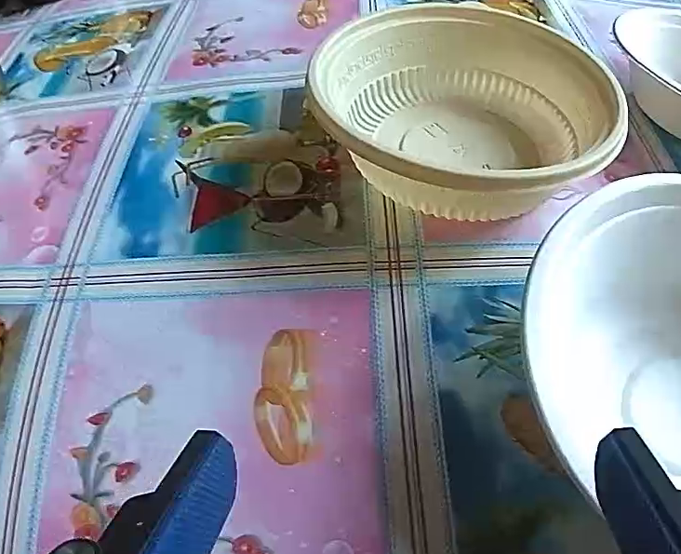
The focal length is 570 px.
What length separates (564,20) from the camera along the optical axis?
0.379 meters

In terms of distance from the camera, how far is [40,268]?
24.9 centimetres

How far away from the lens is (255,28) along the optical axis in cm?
37.3

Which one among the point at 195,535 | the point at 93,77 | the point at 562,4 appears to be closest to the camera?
the point at 195,535

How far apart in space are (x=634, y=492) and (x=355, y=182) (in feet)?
0.682

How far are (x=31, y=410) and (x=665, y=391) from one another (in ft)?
0.828

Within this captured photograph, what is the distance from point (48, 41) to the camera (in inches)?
15.58

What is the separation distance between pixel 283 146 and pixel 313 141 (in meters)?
0.015

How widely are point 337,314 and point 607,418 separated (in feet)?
0.364

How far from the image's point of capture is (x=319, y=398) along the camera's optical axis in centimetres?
20.3

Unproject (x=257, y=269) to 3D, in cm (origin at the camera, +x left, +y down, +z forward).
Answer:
(3.5, -0.3, 24.1)

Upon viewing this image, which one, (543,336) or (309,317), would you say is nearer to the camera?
(543,336)

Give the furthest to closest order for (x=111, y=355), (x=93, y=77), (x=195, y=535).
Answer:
(x=93, y=77)
(x=111, y=355)
(x=195, y=535)

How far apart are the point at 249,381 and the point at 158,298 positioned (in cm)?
5.8

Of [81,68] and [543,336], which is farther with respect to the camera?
[81,68]

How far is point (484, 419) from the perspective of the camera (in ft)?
0.639

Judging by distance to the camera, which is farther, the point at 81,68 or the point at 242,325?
the point at 81,68

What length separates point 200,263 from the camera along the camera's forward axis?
0.801 ft

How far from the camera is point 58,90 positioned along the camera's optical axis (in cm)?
34.6

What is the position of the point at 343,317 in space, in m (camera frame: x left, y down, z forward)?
(-0.001, 0.015, 0.223)

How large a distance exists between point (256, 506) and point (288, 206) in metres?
0.136

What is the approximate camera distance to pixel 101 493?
0.184m

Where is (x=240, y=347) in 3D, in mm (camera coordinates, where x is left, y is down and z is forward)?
(39, 27, 218)
